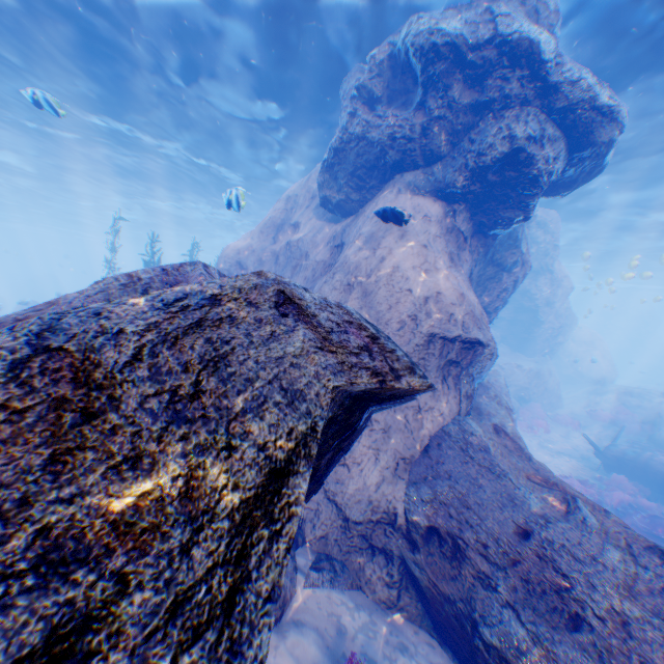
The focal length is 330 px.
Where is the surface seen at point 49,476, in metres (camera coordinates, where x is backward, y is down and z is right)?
(-1.10, 0.48, -0.94)

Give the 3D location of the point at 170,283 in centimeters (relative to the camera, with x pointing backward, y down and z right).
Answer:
(-390, -57, -189)

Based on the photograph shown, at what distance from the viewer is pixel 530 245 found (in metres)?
20.0

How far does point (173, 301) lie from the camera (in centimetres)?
167

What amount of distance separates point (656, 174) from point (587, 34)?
10.3 m

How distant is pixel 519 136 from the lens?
6.66m

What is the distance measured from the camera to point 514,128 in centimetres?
671

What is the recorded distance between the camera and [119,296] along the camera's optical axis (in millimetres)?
3500

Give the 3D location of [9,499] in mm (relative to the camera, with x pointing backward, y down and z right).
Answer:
(-1025, 518, -995)

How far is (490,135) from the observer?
22.7 ft

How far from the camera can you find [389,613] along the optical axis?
4.97m

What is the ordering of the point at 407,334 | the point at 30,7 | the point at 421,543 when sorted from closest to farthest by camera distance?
the point at 421,543, the point at 407,334, the point at 30,7

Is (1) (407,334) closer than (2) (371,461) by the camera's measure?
No

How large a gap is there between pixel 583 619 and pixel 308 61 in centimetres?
1366

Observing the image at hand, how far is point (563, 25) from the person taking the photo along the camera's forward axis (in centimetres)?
811

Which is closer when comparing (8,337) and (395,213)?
(8,337)

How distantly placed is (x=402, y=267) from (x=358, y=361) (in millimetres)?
5198

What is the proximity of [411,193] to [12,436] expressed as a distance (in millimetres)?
8598

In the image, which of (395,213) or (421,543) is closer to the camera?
(421,543)

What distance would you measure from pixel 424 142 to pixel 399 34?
2.77 meters

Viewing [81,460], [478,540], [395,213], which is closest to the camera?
[81,460]

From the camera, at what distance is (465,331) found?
6.48m

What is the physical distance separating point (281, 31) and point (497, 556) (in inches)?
502
